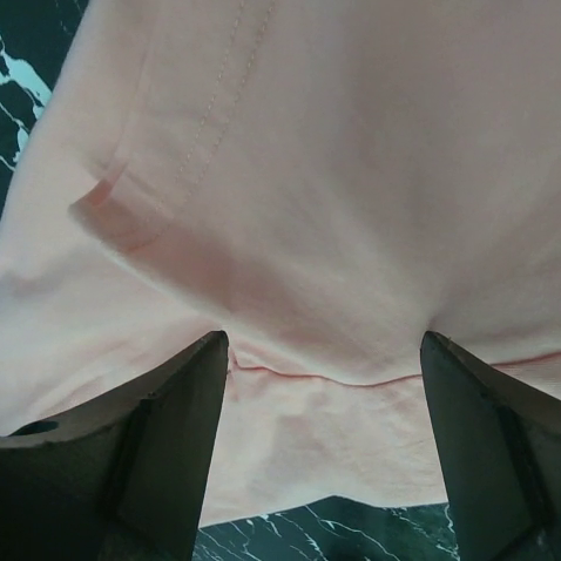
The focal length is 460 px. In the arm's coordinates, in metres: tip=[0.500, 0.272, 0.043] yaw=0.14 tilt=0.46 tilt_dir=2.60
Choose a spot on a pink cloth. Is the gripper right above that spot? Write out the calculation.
Pink cloth: at (394, 174)
Where the gripper would land: (341, 312)
Offset right in the picture ≈ 0.014 m
Offset up in the picture ≈ 0.052 m
Picture right, in the arm's axes = (cos(yaw), sin(yaw)) = (cos(0.14), sin(0.14)) = (0.990, 0.140)
Picture up, in the arm's axes = (-sin(yaw), cos(yaw)) = (-0.140, 0.990)
Move = offset right × picture right + offset up × picture up = 0.014 × (0.990, 0.140) + 0.052 × (-0.140, 0.990) = (0.007, 0.053) m
New position = tip + move = (0.500, 0.272) + (0.007, 0.053) = (0.507, 0.325) m
Distance to move = √(0.007² + 0.053²) = 0.053 m
Lined up (within 0.02 m)? 0.053 ≥ 0.02, so no
